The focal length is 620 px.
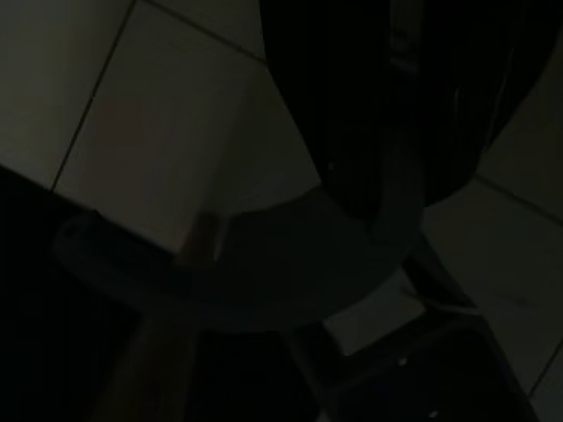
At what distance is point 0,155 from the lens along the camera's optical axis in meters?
0.74

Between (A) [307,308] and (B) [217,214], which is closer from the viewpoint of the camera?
(A) [307,308]

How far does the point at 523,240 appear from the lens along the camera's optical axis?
681 millimetres

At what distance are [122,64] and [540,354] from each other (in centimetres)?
57.9

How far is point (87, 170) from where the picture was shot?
0.73m

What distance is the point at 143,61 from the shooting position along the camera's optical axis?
71.2 cm

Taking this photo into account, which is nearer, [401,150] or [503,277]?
[401,150]

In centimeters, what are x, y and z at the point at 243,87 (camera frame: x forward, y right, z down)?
(70.0, -3.9, -13.3)

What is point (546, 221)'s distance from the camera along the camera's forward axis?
26.60 inches

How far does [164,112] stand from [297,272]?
0.64 meters

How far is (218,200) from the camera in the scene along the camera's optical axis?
2.356ft

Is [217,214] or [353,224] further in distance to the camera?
[217,214]

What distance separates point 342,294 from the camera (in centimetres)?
9.6

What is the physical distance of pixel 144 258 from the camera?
0.11m

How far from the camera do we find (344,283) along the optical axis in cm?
9.7

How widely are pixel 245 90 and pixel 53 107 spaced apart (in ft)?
0.71

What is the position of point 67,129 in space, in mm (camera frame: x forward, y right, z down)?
(729, -237, -89)

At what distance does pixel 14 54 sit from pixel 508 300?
0.62m

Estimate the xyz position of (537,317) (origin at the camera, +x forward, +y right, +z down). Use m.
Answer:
(0.686, 0.298, 0.123)

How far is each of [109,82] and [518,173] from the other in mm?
465
